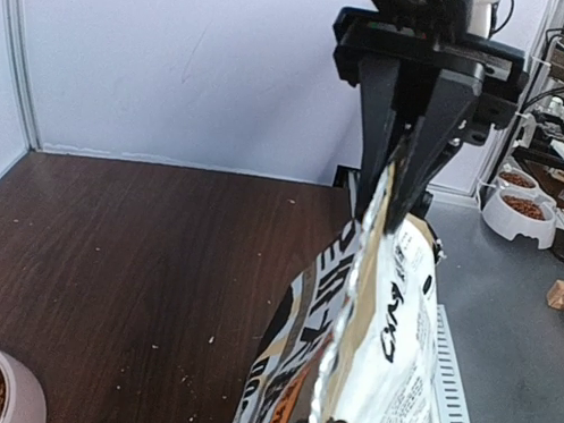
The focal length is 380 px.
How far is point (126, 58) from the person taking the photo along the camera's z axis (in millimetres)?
667

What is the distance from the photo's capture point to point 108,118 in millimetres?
745

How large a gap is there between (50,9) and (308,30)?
0.517 m

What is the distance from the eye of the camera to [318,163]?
2.533 ft

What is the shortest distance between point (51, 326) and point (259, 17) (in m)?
0.574

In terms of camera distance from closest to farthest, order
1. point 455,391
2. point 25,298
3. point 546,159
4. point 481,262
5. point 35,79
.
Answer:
point 455,391 → point 25,298 → point 481,262 → point 35,79 → point 546,159

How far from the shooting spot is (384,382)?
145mm

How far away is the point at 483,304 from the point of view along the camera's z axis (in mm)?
513

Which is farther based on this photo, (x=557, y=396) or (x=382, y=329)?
(x=557, y=396)

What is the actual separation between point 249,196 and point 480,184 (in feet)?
1.585

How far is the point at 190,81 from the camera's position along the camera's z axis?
0.690 metres

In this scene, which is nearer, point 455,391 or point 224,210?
point 455,391

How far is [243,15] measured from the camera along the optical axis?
0.610m

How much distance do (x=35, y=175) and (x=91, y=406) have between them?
20.18 inches

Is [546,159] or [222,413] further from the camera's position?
[546,159]

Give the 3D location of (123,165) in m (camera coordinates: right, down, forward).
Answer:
(-0.313, -0.094, 0.708)

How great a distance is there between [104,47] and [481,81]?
71.6 cm

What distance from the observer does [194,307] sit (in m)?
0.465

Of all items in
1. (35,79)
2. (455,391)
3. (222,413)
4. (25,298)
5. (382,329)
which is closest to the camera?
(382,329)

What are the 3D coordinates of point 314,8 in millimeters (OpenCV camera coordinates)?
(50, -349, 593)

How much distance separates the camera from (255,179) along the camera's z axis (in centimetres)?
71.4

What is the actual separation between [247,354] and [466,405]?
0.894ft

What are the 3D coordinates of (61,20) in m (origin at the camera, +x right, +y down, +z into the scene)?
(-0.444, -0.384, 0.620)
